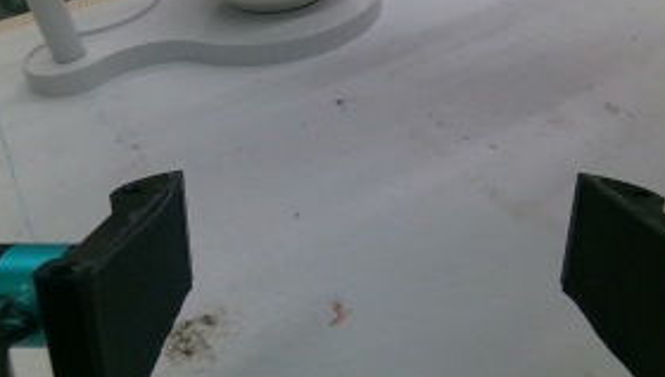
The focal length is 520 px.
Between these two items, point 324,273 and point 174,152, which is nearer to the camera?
point 324,273

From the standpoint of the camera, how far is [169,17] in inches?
14.39

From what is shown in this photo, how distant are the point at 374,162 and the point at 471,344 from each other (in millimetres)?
107

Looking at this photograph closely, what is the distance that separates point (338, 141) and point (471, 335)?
0.13m

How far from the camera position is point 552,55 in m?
0.33

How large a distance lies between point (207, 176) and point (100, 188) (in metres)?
0.05

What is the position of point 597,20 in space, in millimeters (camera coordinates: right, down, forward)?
(188, -120, 364)

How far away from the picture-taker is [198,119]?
298 millimetres

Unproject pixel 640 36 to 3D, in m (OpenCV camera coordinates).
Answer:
(0.206, -0.102, 0.342)

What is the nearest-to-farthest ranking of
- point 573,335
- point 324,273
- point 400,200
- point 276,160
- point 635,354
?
point 635,354
point 573,335
point 324,273
point 400,200
point 276,160

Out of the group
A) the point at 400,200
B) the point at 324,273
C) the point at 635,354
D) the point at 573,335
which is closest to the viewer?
the point at 635,354

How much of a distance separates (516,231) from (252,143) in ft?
0.46

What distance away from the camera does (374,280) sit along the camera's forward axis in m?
0.21

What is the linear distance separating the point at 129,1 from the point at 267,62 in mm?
148

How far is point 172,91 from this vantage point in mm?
324

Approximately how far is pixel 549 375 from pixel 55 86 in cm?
31.8

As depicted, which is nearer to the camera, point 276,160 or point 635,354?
point 635,354

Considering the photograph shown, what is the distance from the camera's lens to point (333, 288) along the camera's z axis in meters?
0.20

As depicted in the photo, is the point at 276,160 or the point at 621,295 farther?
the point at 276,160

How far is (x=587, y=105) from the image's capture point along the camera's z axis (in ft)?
0.94

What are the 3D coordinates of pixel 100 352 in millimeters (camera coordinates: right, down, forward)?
(-31, 22, 69)

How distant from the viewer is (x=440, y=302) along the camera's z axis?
7.73 inches

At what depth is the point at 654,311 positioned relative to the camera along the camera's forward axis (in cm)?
8.1
